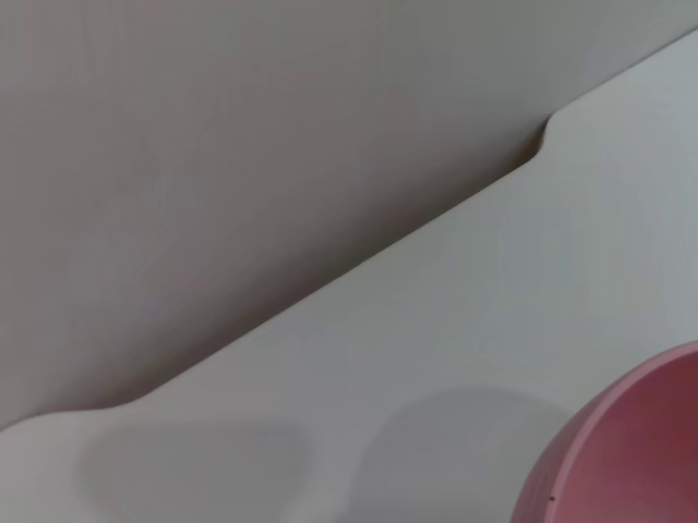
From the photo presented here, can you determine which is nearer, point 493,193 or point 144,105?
point 144,105

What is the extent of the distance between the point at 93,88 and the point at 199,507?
7.31 inches

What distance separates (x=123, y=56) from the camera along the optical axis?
23.6 centimetres

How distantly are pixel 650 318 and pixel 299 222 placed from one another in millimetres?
206

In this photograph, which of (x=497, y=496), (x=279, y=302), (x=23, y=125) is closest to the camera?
(x=23, y=125)

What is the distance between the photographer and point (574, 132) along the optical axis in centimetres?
47.5

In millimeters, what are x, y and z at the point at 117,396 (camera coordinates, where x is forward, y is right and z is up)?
(364, -122, -72)

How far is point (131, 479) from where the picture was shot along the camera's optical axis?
309 mm

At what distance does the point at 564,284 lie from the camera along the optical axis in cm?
39.1

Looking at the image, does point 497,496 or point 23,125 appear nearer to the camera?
point 23,125

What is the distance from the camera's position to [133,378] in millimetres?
365

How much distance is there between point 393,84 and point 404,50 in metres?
0.018

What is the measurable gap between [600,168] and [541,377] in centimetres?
17.5

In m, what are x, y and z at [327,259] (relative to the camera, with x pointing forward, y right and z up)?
(0.415, -0.009, 0.003)

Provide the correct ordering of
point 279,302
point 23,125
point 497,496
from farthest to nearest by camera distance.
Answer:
point 279,302 → point 497,496 → point 23,125

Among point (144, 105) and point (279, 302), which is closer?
point (144, 105)

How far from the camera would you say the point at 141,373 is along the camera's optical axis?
36.6 cm

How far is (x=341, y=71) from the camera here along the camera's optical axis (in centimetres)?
31.3

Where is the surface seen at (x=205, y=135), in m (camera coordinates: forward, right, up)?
(0.284, -0.058, 0.055)

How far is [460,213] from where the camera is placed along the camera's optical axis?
16.65 inches

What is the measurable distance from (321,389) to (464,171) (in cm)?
19.7

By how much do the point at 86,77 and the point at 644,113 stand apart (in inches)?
15.98

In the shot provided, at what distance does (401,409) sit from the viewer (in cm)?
33.7
